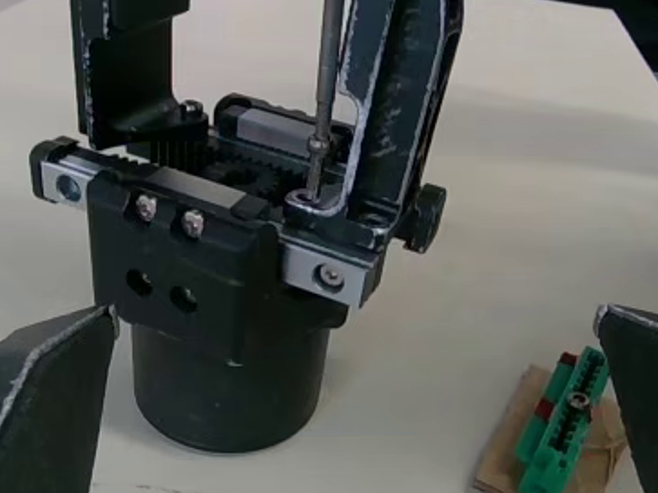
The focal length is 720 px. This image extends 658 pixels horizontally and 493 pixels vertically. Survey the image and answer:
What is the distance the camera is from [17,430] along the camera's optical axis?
6.6 centimetres

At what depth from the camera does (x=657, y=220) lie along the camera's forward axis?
0.979 feet

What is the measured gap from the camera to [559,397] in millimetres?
180

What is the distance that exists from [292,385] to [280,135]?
0.056 metres

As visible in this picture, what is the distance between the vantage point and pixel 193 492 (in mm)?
156

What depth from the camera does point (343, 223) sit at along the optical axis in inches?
5.14

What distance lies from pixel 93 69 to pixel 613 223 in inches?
8.72

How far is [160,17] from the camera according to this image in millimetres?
144

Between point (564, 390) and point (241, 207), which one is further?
point (564, 390)

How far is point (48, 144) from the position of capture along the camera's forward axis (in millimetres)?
148

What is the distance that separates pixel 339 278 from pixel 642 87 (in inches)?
14.97

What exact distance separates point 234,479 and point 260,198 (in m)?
0.068

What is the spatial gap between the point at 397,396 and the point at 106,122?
101mm

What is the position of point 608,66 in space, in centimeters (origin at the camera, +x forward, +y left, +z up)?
(47.7, -18.1, 11.7)

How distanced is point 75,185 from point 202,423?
0.059 meters

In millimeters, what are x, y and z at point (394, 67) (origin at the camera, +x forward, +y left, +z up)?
(121, -11, 30)

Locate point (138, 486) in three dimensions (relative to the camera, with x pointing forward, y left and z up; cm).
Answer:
(15.5, 4.2, -5.3)

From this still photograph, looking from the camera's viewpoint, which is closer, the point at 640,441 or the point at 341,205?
the point at 640,441

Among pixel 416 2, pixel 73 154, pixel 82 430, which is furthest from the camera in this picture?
pixel 73 154

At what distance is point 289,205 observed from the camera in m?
0.133

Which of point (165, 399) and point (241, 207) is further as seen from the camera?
point (165, 399)

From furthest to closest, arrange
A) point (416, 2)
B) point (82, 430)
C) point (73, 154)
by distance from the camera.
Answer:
point (73, 154) → point (416, 2) → point (82, 430)

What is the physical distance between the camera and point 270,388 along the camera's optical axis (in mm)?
157
